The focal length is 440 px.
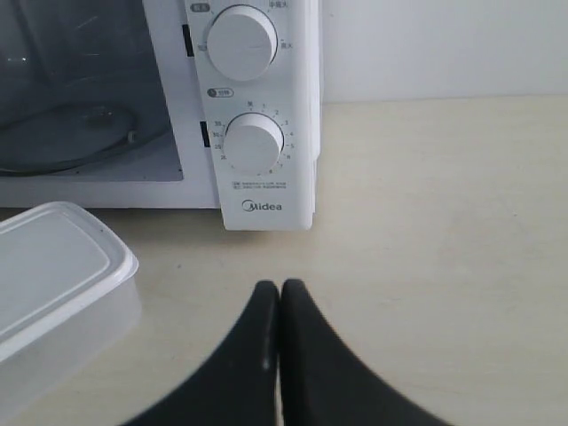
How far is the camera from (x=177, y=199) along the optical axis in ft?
1.392

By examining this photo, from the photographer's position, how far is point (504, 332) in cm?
30.3

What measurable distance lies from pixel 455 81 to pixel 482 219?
287 millimetres

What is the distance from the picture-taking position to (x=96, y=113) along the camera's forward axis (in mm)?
549

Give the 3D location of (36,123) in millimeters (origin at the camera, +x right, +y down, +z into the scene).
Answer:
(-297, -87, 534)

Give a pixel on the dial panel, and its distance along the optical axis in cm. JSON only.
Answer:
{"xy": [252, 141], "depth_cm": 32.5}

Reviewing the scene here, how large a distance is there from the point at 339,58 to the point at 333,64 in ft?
0.040

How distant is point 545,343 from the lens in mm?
293

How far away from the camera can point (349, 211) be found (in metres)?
0.428

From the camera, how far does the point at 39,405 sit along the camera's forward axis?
0.287m

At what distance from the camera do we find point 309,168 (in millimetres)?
356

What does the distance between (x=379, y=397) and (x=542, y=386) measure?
263mm

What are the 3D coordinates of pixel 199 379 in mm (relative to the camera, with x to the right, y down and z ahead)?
(-13, 30, 71)

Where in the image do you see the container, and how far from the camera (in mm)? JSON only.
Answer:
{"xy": [54, 284], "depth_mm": 308}

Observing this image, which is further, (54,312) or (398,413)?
(54,312)

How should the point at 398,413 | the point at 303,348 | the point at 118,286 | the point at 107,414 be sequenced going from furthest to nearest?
the point at 118,286
the point at 107,414
the point at 303,348
the point at 398,413

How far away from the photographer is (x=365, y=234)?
1.310ft

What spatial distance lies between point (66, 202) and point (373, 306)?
27.1 cm

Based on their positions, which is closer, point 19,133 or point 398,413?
point 398,413
